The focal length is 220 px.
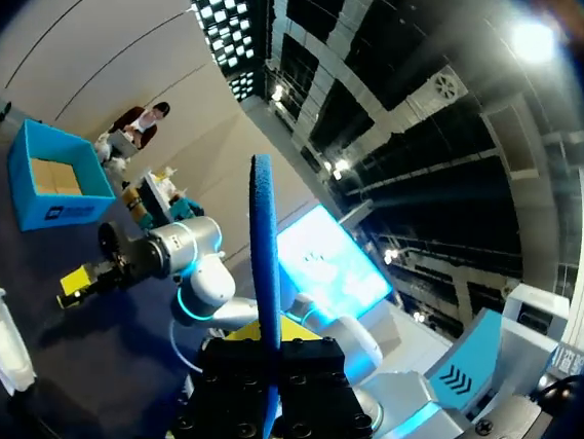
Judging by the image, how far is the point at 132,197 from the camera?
4.861 ft

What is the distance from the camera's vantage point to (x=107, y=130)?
1508mm

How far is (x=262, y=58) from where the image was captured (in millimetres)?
5558

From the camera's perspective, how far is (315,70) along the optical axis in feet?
13.838

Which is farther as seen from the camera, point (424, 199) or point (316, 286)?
point (424, 199)

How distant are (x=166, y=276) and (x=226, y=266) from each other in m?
1.968

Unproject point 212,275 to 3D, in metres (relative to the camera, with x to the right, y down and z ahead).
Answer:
(-0.156, 0.109, 0.400)

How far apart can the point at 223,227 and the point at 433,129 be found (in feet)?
12.253

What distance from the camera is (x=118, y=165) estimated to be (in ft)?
4.548

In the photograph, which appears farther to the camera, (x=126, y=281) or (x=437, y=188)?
(x=437, y=188)

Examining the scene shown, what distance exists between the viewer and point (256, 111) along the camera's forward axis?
6.848m

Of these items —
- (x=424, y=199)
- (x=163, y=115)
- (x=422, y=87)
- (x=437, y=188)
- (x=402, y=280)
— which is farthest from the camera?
(x=402, y=280)

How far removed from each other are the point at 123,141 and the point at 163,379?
1803mm

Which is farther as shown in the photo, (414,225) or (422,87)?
(414,225)

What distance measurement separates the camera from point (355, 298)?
160.7 cm

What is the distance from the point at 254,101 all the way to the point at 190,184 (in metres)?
5.977

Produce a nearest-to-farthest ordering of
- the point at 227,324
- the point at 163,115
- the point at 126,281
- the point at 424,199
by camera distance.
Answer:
the point at 126,281, the point at 227,324, the point at 163,115, the point at 424,199

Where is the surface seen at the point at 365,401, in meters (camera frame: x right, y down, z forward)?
(0.154, 0.349, 0.295)

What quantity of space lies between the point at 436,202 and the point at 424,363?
10.855ft

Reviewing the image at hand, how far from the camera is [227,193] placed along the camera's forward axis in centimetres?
232.6

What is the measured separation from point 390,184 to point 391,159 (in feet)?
2.421

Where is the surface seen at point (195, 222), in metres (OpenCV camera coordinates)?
(-0.215, 0.005, 0.452)

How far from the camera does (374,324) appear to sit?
7.234 feet
